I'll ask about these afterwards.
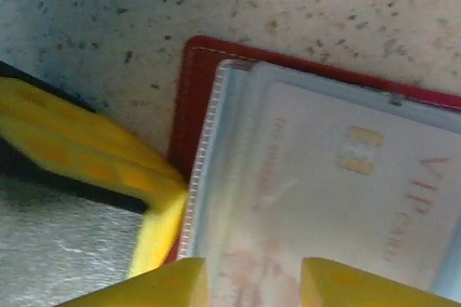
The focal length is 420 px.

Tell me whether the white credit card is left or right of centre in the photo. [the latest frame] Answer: right
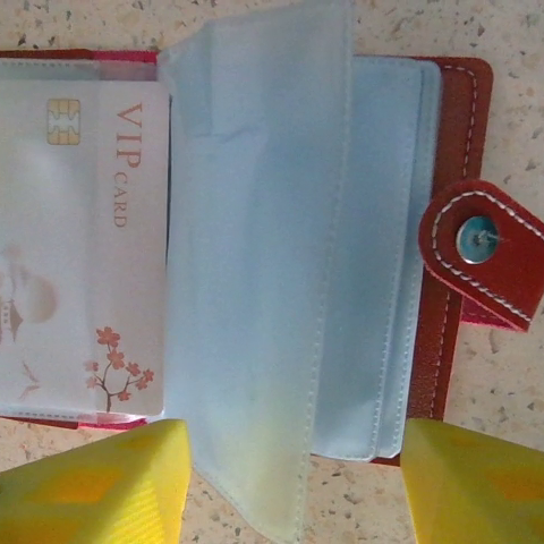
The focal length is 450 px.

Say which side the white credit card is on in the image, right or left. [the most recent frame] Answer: left
